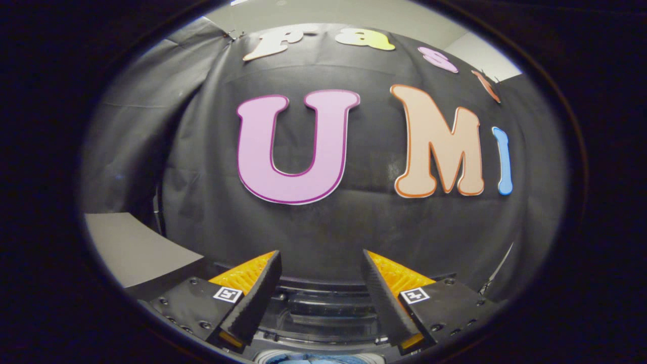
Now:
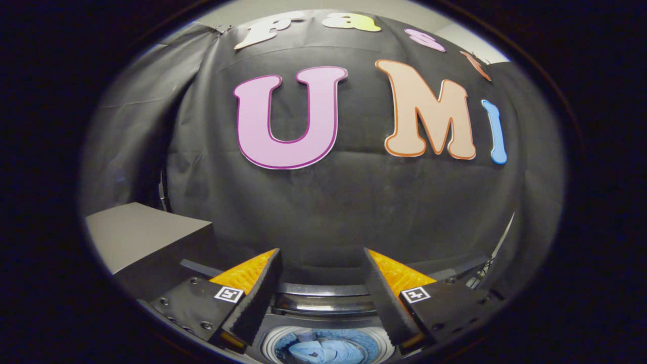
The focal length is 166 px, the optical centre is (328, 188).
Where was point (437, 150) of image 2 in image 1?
[447, 189]
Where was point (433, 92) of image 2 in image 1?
[448, 123]
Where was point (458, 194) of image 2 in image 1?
[462, 230]
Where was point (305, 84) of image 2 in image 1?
[313, 109]
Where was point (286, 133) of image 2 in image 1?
[289, 164]
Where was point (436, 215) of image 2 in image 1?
[439, 252]
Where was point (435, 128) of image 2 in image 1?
[447, 164]
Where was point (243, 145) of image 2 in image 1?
[243, 172]
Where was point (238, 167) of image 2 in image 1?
[236, 194]
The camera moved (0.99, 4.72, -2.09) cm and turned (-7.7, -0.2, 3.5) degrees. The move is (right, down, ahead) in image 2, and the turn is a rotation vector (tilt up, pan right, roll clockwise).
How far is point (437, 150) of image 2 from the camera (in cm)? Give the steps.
Same point in image 1: (447, 189)
Lens distortion: too large to triangulate
Depth by eye ≈ 33.0 cm
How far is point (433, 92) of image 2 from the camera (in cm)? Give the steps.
Same point in image 1: (448, 123)
Lens distortion: too large to triangulate
Depth by eye ≈ 29.2 cm
